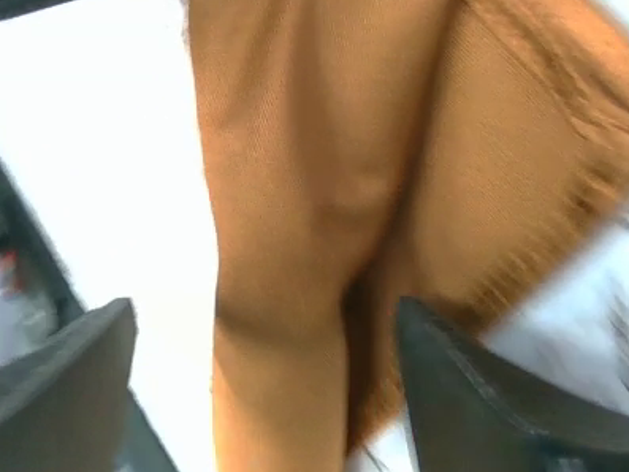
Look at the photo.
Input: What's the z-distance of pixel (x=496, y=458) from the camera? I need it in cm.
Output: About 7.9 cm.
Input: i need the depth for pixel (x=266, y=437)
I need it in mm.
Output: That's 164 mm.
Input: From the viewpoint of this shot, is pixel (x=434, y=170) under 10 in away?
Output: Yes.
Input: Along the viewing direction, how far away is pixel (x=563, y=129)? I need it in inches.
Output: Approximately 4.7 in.
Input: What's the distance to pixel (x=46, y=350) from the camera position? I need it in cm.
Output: 10.8 cm, roughly.
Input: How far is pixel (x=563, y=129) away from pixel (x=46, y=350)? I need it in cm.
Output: That's roughly 10.4 cm.
